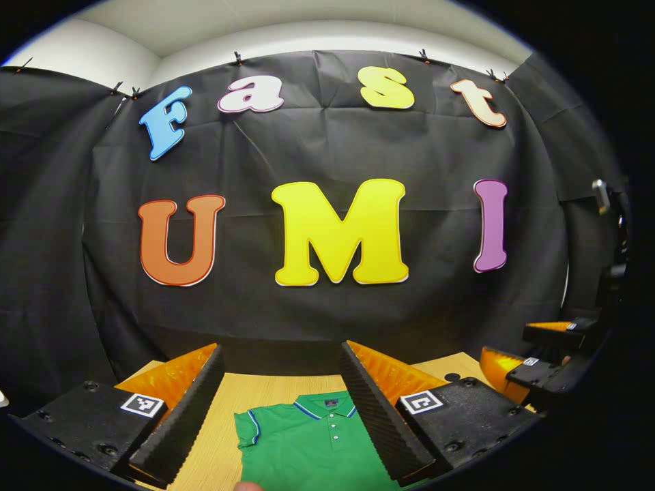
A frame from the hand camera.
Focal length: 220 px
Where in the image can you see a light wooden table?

[263, 393]

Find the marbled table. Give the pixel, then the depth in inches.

I can't find the marbled table in this picture.

